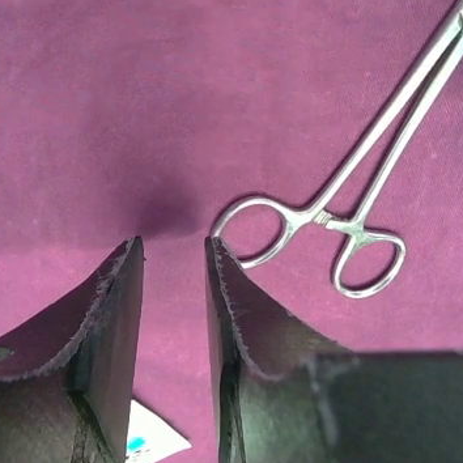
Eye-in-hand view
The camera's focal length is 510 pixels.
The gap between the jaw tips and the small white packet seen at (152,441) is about 5 in.
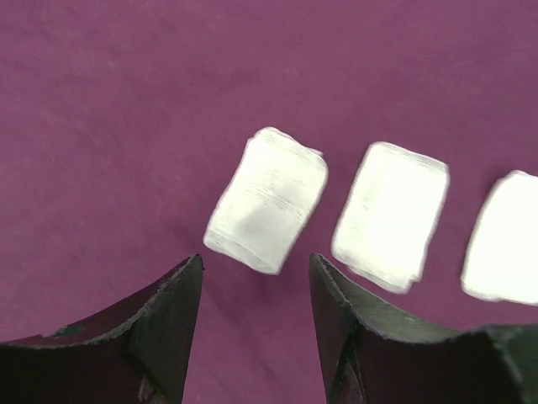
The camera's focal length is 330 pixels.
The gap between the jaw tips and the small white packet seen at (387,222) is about 3 in.
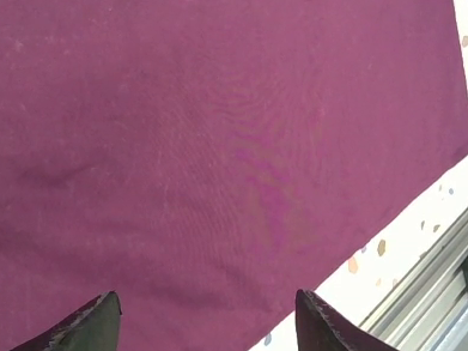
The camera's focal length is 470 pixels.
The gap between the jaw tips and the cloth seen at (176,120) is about 6 in.
